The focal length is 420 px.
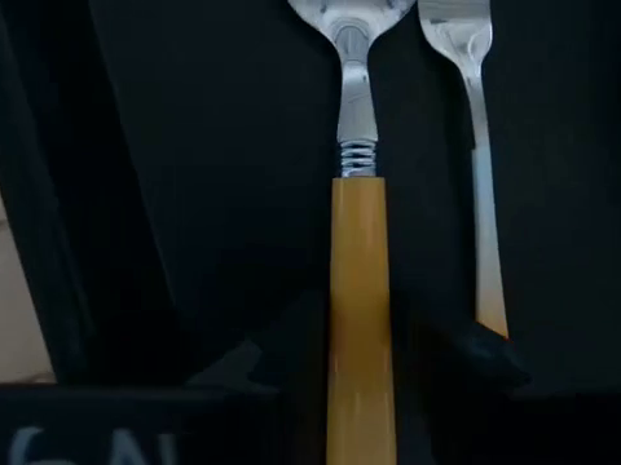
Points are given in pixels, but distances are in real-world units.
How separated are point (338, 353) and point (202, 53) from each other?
0.076m

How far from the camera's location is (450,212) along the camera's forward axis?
0.105 m

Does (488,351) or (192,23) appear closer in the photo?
(488,351)

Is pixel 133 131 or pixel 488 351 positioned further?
pixel 133 131

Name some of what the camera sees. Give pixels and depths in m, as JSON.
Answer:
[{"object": "spoon", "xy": [359, 322], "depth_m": 0.098}, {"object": "fork", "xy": [485, 181], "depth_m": 0.103}]

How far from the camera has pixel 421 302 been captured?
95 millimetres

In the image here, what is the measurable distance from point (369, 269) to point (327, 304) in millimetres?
14

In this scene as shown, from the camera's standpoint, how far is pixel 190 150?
0.098m

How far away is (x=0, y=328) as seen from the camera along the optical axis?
0.095 meters

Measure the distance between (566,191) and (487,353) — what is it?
63 mm

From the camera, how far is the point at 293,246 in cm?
10.2

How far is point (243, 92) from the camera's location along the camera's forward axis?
98mm

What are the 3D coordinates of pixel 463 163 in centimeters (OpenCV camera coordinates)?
(3.9, -1.8, 10.5)

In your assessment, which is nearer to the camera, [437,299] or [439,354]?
[439,354]

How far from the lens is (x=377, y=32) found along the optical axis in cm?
9.8

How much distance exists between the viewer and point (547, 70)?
0.106 meters

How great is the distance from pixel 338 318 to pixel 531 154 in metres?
0.066

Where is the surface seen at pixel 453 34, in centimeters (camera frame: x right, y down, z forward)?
(3.5, -4.9, 10.1)
